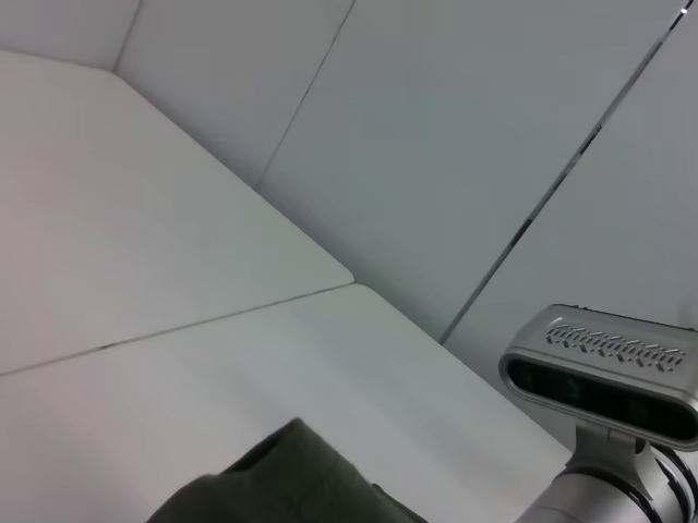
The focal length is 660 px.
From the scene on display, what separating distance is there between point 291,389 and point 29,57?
2.377ft

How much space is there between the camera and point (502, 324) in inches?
36.57

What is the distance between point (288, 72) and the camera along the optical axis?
3.436ft

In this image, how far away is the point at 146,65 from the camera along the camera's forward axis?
1.159m

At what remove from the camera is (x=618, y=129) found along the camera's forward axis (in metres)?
0.830

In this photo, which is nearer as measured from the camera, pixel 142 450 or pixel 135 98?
pixel 142 450

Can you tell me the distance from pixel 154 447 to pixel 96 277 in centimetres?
21.5

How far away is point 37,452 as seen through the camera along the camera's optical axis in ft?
1.444

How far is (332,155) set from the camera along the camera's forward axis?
3.382ft

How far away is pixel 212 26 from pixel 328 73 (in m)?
0.228

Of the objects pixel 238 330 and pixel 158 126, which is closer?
pixel 238 330

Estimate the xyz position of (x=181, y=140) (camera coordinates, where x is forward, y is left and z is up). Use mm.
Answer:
(1083, 261, 206)

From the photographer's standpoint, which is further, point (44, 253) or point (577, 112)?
point (577, 112)

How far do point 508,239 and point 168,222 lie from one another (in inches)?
17.77

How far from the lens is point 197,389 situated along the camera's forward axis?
57.9 cm

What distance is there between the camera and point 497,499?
67.6 centimetres

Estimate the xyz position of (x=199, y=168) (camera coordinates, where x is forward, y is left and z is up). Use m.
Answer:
(1.024, 0.220, 0.151)

